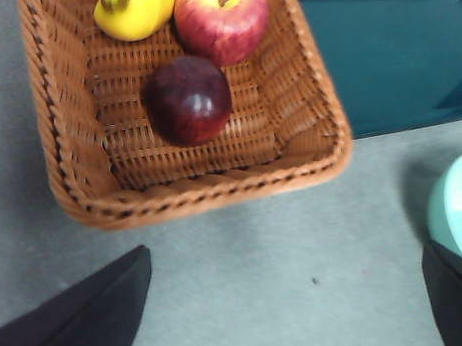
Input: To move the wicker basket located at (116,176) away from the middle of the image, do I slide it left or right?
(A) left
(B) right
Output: A
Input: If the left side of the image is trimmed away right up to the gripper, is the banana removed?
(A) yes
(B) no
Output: A
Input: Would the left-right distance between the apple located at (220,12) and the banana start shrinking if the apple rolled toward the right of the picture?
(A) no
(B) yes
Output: A
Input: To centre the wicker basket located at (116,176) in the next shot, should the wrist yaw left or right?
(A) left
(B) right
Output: A
